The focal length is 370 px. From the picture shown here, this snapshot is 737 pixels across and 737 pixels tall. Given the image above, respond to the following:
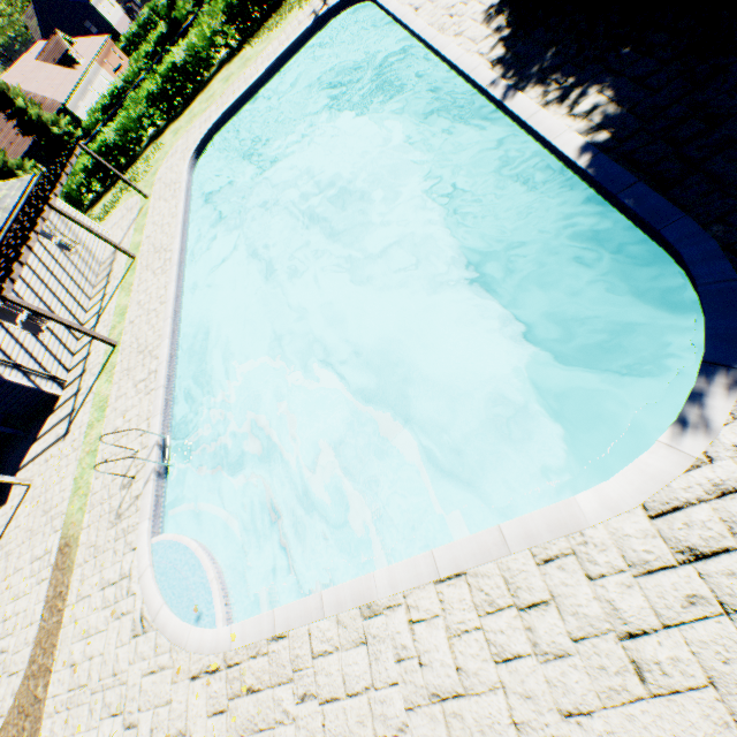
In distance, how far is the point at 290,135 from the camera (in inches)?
716

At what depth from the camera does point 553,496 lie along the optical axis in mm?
5586

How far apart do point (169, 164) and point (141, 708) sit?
68.7 ft

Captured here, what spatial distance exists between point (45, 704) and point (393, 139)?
57.0 feet

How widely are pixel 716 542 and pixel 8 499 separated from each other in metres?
17.2

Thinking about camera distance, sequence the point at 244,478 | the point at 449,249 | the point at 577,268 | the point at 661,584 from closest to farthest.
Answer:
the point at 661,584
the point at 577,268
the point at 244,478
the point at 449,249

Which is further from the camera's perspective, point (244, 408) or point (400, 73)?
point (400, 73)

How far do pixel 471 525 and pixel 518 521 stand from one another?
229cm

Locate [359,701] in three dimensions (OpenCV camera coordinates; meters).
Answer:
(-0.10, 3.70, 4.09)

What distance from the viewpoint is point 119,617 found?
6770mm

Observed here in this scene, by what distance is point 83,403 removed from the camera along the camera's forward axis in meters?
11.8

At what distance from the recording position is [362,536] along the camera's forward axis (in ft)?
20.6

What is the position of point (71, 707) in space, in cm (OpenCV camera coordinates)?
(-521, 596, 648)

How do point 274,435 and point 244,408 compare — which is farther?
point 244,408

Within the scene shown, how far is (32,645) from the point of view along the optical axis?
788 centimetres

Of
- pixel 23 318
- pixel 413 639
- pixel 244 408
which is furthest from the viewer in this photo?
pixel 23 318

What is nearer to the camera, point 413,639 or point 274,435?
point 413,639

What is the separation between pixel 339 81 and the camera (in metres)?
16.9

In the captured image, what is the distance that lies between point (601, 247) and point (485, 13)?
6.55 metres

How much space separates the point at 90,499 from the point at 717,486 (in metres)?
11.7

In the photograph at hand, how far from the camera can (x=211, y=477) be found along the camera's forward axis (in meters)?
8.24

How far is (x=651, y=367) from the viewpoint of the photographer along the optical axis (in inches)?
222

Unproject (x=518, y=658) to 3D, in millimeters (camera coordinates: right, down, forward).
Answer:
(1435, 2766, 3520)
